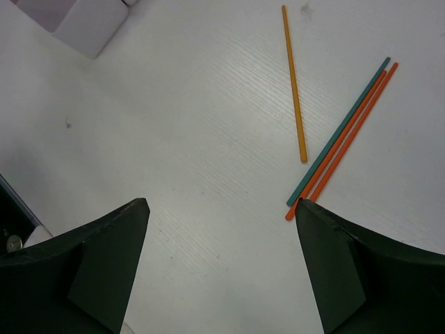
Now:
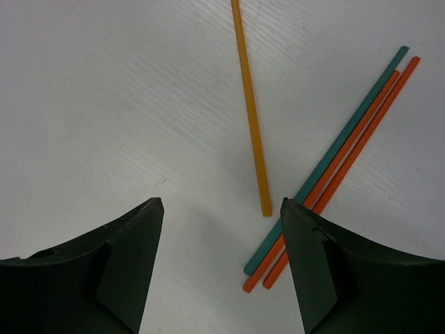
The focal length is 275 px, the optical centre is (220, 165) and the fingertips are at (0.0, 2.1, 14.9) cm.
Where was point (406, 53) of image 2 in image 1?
[389, 61]
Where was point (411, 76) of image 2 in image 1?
[393, 76]
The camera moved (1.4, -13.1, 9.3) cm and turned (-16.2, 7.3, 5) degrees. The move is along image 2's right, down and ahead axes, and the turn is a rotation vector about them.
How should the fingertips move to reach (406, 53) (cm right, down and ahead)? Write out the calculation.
Same point in image 1: (389, 61)
Lens distortion: small
Without the rotation = (389, 61) rotated by (16.2, -7.3, -5) degrees = (354, -45)
Disparity in y = -45 - 53 = -98 px
Pixels from centre = -45 - 165 = -210 px
Depth = (focal length · move down - pixels from centre · move ahead) / disparity = (275 · (-13.1) - (-210) · 9.3) / (-98) = (-3602.5 - (-1953)) / (-98) = -1649.5 / (-98) = 16.8 cm
Right of the camera ≈ 11.6 cm
Down from the camera ≈ -6.9 cm
From the fingertips = (right, down, depth) - fingertips = (11.6, -6.9, 16.8) - (0.0, 2.1, 14.9) = (11.6, -9.0, 1.9) cm
Would the fingertips close on that exact spot? no
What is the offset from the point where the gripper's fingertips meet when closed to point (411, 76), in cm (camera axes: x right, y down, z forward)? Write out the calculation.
Same point in image 1: (393, 76)
Lens distortion: small
Without the rotation = (393, 76) rotated by (16.2, -7.3, -5) degrees = (356, -26)
Disparity in y = -26 - 76 = -102 px
Pixels from centre = -26 - 165 = -191 px
Depth = (focal length · move down - pixels from centre · move ahead) / disparity = (275 · (-13.1) - (-191) · 9.3) / (-102) = (-3602.5 - (-1776.3)) / (-102) = -1826.2 / (-102) = 17.9 cm
Right of the camera ≈ 12.7 cm
Down from the camera ≈ -5.8 cm
From the fingertips = (right, down, depth) - fingertips = (12.7, -5.8, 17.9) - (0.0, 2.1, 14.9) = (12.7, -7.9, 3.0) cm
Would the fingertips close on that exact spot? no
